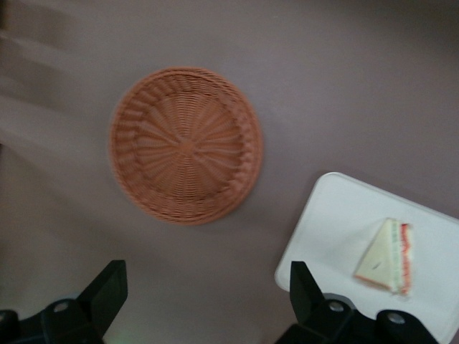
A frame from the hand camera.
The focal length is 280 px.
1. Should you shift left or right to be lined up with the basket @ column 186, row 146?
left
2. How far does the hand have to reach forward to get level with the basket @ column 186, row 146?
412 mm
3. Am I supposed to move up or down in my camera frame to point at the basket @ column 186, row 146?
up
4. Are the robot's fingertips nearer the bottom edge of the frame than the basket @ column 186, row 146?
yes
